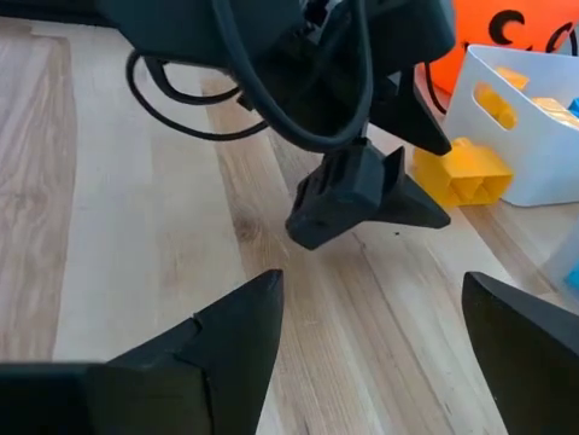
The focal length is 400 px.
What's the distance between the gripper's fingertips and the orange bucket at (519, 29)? 39.0 centimetres.
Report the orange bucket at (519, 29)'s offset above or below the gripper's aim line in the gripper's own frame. Up by 9.6 centimetres.
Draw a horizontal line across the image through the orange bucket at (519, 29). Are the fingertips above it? No.
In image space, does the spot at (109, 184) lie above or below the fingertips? Above.
